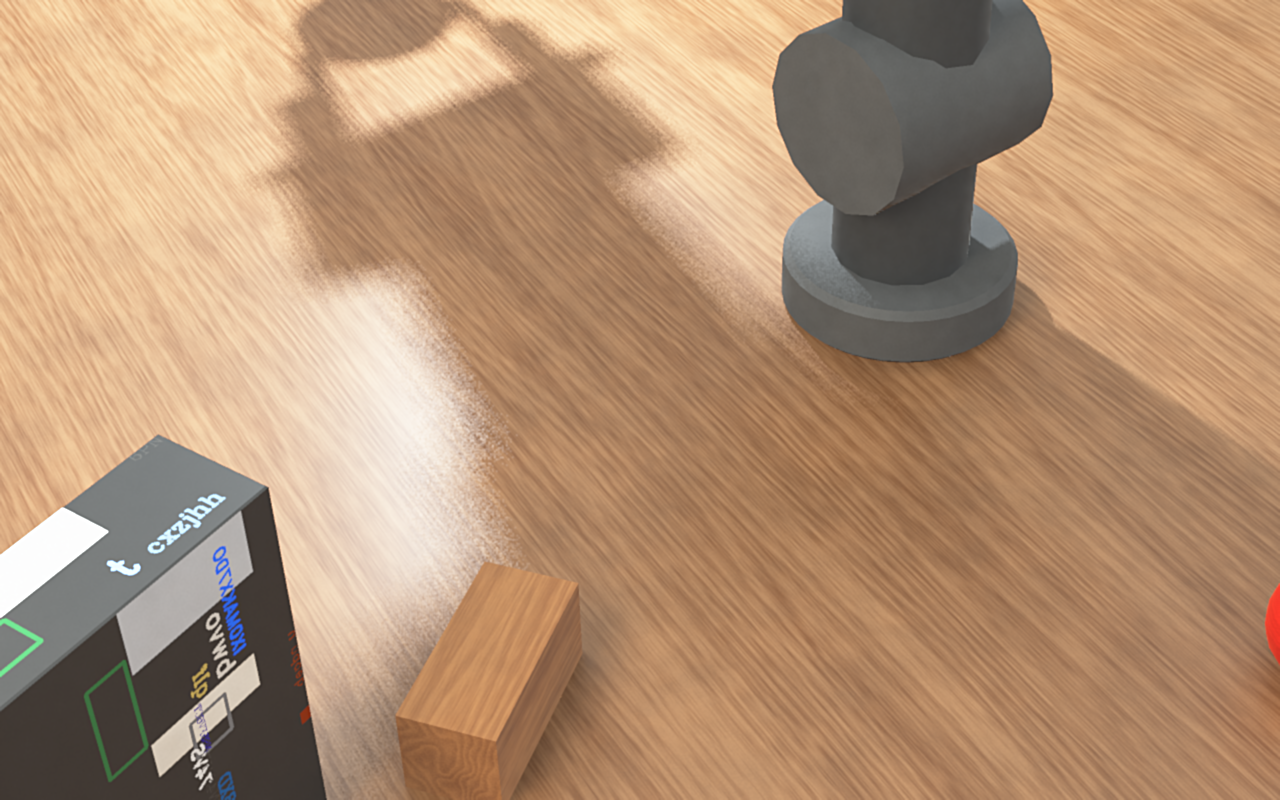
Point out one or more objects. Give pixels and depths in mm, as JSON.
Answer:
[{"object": "block", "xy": [490, 685], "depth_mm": 849}]

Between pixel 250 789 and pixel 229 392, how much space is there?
341 mm

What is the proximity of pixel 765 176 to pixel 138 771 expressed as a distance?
2.096 feet

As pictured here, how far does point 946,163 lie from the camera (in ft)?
3.353

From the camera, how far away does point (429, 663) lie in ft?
2.821

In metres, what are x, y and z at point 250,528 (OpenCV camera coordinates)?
(-0.142, 0.047, 0.726)

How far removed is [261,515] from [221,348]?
15.75 inches

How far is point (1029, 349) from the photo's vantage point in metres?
1.096

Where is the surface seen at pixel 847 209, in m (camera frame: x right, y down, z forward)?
(0.109, -0.100, 1.048)

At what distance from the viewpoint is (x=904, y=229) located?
1.062 meters

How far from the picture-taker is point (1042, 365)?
1085 mm

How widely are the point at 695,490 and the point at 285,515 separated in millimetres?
208

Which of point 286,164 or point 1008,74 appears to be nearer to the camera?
point 1008,74

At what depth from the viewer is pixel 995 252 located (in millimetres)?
1107

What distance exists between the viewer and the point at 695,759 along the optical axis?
0.875 meters

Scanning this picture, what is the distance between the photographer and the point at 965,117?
101.1 centimetres

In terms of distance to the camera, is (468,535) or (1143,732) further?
(468,535)

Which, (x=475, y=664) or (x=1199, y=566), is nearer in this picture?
(x=475, y=664)
